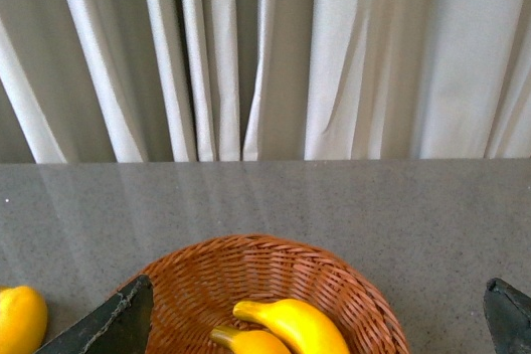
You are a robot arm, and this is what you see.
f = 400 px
[request] Before grasping the banana at (16, 334), should you move the gripper right?
[reply] No
[request] For the banana at (16, 334), give the up-or-down offset from the gripper's boresight in the wrist image. A rough figure will do. Spell it out.
[reply] Twenty centimetres down
[request] In this picture, how far from the camera is the banana at (16, 334)? A rough figure will do. Spell it out.
[reply] Thirty-three centimetres
